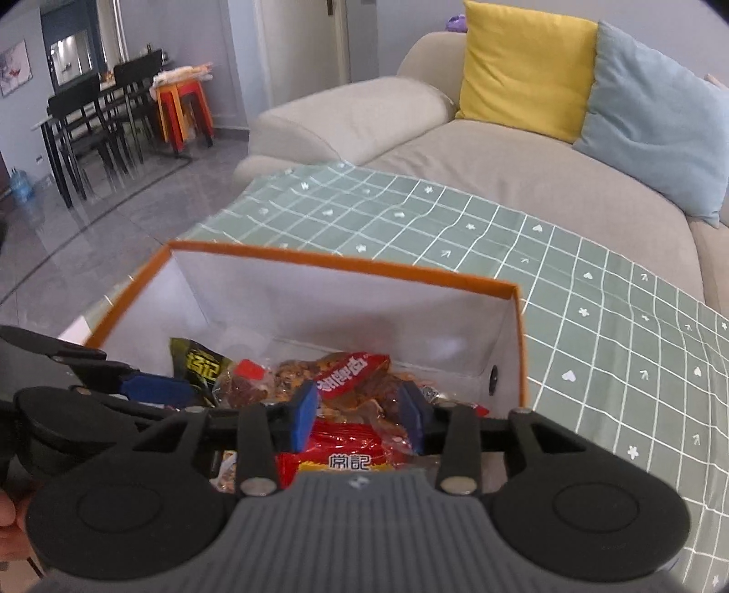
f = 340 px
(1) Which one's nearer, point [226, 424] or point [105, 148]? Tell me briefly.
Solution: Depth-wise, of point [226, 424] and point [105, 148], the nearer is point [226, 424].
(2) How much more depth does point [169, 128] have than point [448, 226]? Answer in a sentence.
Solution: The difference in camera distance, point [169, 128] minus point [448, 226], is 141.3 centimeters.
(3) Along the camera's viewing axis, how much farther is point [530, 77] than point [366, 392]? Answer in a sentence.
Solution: From the camera, point [530, 77] is more distant than point [366, 392] by 42.8 centimeters.
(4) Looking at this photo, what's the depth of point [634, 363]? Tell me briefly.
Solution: The distance from the camera to point [634, 363] is 28.1 centimeters.
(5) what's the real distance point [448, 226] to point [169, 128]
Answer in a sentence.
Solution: The actual distance between point [448, 226] and point [169, 128] is close to 231.8 centimeters.
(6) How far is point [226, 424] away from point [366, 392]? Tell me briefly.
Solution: The distance separating point [226, 424] and point [366, 392] is roughly 17.7 centimeters.
